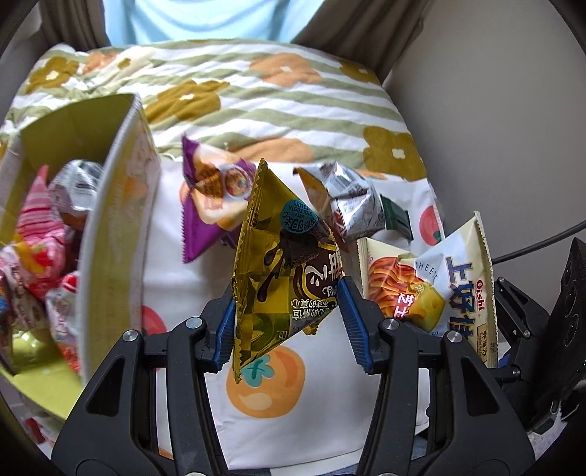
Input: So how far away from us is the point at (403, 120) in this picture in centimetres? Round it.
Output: 84 cm
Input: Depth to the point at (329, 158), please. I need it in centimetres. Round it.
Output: 61 cm
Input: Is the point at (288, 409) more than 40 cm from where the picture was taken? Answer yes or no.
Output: no
